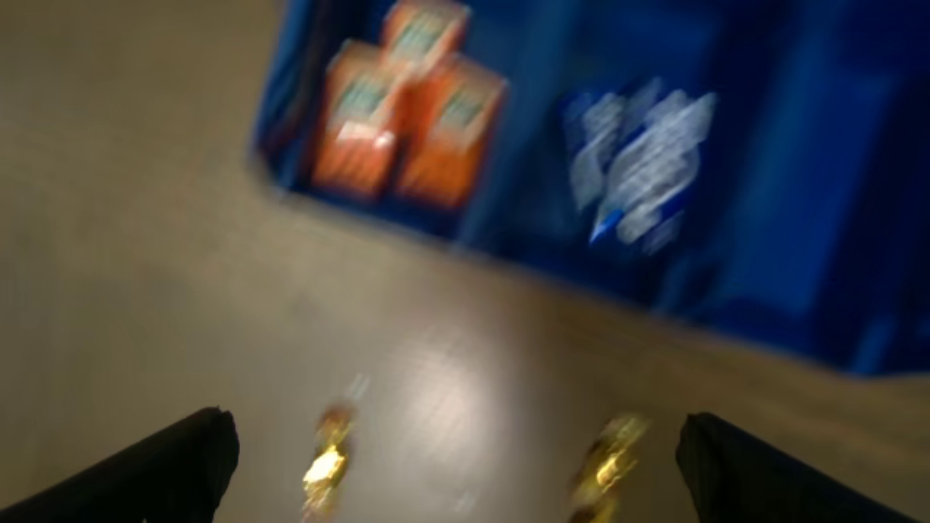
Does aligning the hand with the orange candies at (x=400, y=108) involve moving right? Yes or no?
no

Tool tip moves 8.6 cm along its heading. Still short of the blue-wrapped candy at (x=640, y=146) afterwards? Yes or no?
yes

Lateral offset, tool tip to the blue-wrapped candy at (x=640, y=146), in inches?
right by 3.1 in

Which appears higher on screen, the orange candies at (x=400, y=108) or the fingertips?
the orange candies at (x=400, y=108)

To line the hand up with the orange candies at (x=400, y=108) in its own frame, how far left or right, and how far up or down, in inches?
left by 1.3 in, up by 1.3 in

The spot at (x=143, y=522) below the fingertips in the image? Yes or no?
yes

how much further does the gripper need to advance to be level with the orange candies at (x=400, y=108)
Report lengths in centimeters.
16.4 cm

